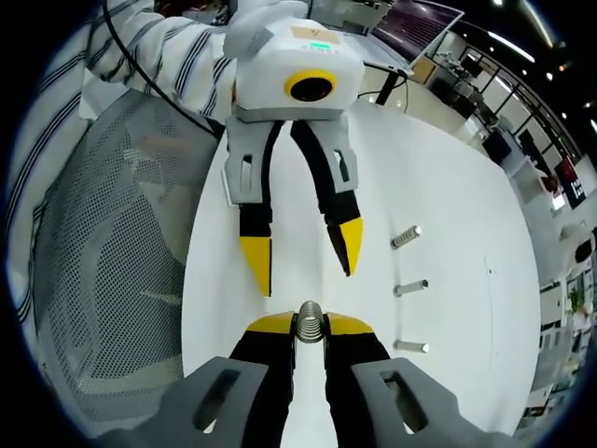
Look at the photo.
Let me know the depth of the spot at pixel (187, 146). Answer in centimeters. A rough figure will do. Reply in plain English. -> The distance between the lens and the spot at pixel (187, 146) is 24 cm.
Let me know the depth of the spot at pixel (387, 364). Answer in centimeters. A rough figure will do. Reply in plain English. -> The distance between the lens and the spot at pixel (387, 364) is 5 cm.
Let me know the depth of the spot at pixel (422, 193). Answer in centimeters. A rough figure will do. Reply in plain English. -> The distance between the lens and the spot at pixel (422, 193) is 34 cm.
